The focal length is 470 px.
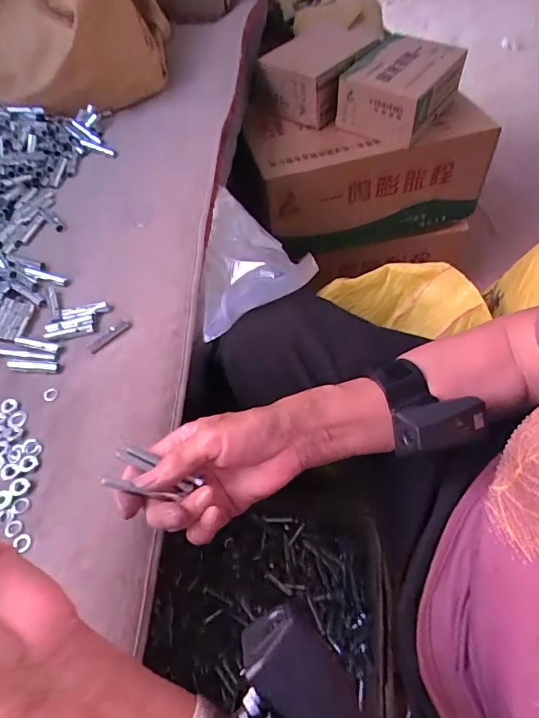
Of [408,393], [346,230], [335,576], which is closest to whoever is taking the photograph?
[408,393]

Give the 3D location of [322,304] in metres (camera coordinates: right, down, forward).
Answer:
(0.051, -0.052, 0.449)

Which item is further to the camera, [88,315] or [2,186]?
[2,186]

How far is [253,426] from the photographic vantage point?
320 millimetres

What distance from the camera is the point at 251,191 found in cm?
66.7

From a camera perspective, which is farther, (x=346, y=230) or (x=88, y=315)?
(x=346, y=230)

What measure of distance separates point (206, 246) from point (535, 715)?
17.94 inches

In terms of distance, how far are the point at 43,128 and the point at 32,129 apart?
0.055 feet

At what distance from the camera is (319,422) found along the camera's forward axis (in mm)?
343

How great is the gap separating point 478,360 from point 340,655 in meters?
0.43

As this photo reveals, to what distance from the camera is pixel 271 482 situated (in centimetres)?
33.2

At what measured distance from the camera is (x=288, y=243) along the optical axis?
0.77 m

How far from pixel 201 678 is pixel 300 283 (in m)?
0.51

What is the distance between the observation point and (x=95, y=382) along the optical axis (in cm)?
41.0

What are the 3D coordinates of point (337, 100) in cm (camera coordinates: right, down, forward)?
(10.3, -38.8, 70.4)

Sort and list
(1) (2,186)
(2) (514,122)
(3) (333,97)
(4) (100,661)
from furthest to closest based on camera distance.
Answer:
1. (2) (514,122)
2. (3) (333,97)
3. (1) (2,186)
4. (4) (100,661)

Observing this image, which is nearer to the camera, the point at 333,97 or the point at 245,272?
the point at 245,272

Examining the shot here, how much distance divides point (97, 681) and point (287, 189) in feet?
2.11

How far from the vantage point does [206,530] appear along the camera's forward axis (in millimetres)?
305

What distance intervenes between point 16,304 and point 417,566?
0.56 metres

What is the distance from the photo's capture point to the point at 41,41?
0.58 m

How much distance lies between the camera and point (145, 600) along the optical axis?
317mm

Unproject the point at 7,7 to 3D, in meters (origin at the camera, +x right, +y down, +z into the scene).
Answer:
(-0.314, -0.422, 0.564)
